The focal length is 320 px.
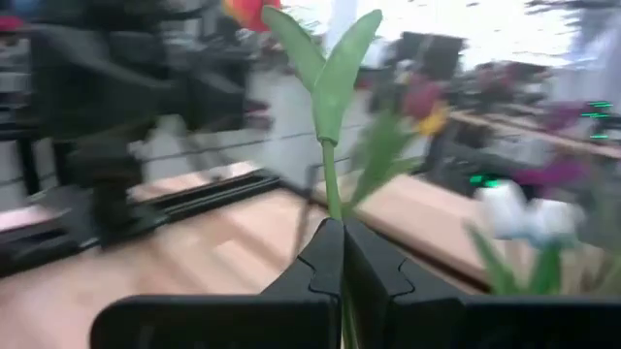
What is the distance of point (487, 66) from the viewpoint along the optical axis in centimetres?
284.9

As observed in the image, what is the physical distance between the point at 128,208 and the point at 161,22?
370mm

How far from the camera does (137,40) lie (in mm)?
213

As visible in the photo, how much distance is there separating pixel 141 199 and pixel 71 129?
467mm

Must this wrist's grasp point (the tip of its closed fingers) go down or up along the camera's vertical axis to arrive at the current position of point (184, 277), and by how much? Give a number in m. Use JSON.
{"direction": "down", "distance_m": 0.128}

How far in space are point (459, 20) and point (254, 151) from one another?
7.930ft

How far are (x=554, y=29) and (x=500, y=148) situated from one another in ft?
3.443

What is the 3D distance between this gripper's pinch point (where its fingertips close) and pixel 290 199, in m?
0.629

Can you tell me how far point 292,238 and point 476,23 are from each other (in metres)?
3.160

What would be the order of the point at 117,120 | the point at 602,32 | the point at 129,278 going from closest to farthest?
the point at 117,120 < the point at 129,278 < the point at 602,32

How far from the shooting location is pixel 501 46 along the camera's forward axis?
2.786 m

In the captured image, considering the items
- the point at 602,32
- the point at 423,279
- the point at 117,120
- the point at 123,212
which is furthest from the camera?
the point at 602,32

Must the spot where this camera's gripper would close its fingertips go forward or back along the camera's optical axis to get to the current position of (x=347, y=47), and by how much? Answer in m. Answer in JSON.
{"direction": "forward", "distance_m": 0.044}

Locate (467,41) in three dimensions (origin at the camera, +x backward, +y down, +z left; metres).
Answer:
(-2.912, -1.257, -1.452)

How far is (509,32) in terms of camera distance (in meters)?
2.747

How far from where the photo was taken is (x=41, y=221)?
1.624ft

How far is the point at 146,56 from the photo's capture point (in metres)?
0.213

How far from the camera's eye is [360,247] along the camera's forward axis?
8.1 centimetres

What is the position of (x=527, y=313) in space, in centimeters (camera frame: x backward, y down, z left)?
(-3.5, 1.6, -2.5)

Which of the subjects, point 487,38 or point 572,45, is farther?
point 487,38

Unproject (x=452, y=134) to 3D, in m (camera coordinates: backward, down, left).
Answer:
(-3.006, -0.399, -1.353)

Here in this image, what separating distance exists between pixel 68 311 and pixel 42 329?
0.028m

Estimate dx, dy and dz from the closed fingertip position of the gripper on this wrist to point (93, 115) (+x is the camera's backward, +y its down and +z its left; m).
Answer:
(-0.061, -0.051, 0.130)

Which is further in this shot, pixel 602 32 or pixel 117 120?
pixel 602 32

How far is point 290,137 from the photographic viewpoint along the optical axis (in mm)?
4288

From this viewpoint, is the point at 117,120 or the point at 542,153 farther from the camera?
the point at 542,153

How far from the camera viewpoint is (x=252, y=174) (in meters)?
0.777
